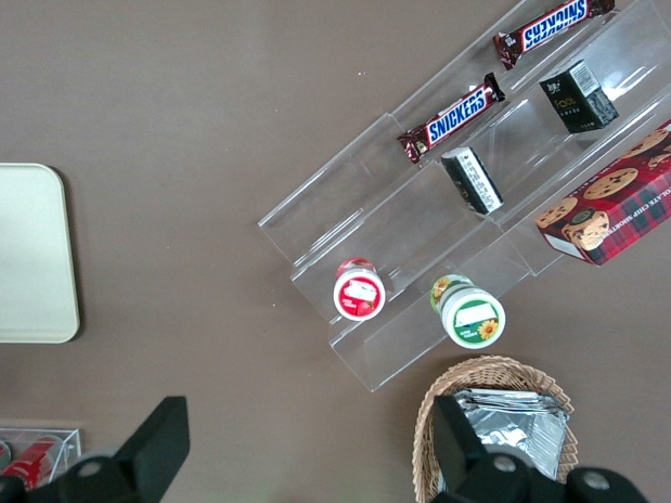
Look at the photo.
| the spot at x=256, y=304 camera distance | 24.0 inches |
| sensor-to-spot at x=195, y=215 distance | 23.0 inches |
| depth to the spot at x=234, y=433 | 25.5 inches |
